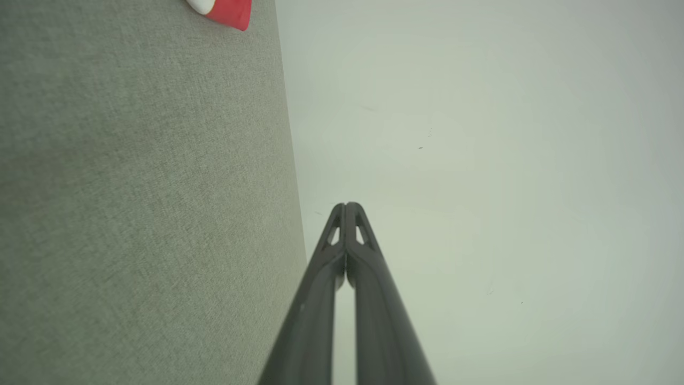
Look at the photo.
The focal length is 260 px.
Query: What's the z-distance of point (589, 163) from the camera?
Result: 416 millimetres
